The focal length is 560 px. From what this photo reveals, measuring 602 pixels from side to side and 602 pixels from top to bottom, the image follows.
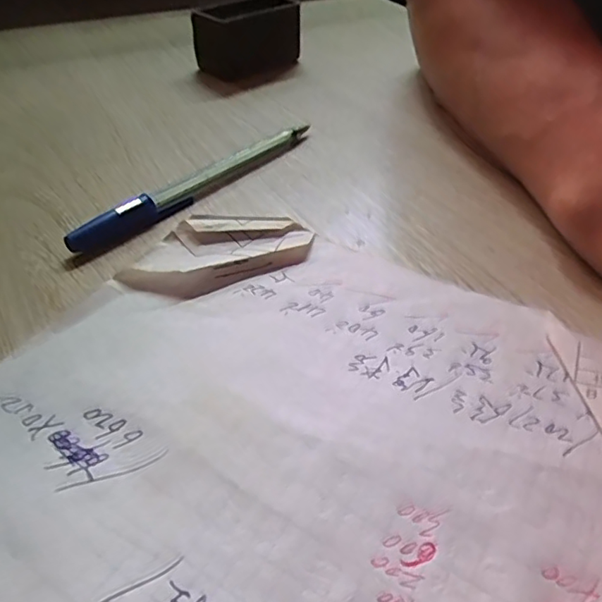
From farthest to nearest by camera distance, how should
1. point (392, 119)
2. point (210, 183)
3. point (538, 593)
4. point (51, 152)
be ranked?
point (392, 119), point (51, 152), point (210, 183), point (538, 593)

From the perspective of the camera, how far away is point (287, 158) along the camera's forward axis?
294 millimetres

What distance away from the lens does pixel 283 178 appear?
0.279 metres

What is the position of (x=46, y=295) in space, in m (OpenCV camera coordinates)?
(-0.096, -0.002, 0.210)

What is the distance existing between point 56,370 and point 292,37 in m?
0.298

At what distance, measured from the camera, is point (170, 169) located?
0.951 ft

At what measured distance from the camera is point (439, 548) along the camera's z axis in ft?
0.448

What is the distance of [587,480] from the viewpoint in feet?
0.492

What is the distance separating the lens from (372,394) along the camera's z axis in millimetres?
172

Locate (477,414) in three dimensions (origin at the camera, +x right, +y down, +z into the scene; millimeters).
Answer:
(53, 34, 167)

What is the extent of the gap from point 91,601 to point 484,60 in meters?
0.278

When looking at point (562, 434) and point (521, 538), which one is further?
point (562, 434)

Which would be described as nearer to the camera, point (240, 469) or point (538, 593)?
point (538, 593)

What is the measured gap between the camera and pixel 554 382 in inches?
6.92

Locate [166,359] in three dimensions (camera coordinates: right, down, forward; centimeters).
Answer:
(-4.3, 1.9, 17.9)

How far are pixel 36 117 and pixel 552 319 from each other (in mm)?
295

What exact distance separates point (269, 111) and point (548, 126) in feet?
0.541

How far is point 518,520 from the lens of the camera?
14.1cm

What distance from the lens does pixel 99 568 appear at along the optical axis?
13.0 centimetres

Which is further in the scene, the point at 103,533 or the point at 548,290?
the point at 548,290

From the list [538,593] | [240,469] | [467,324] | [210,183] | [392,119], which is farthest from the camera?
[392,119]

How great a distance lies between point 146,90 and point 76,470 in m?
0.276

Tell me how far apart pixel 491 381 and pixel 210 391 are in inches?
3.49
